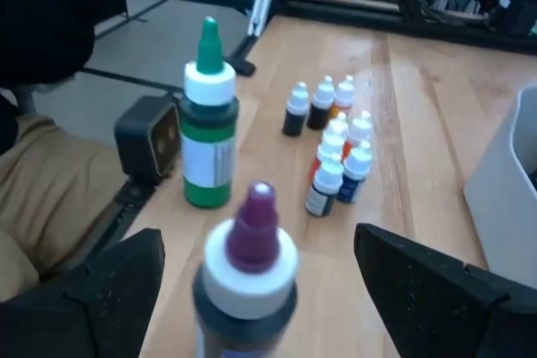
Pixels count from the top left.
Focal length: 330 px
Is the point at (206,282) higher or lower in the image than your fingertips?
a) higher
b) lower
b
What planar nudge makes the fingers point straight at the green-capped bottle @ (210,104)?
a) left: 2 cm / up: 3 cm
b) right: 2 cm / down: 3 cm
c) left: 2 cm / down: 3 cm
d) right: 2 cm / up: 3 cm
a
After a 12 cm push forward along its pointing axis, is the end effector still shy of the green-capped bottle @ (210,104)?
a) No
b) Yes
a
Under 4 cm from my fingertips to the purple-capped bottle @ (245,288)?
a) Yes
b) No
a
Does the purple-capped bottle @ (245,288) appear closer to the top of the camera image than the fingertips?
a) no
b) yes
a
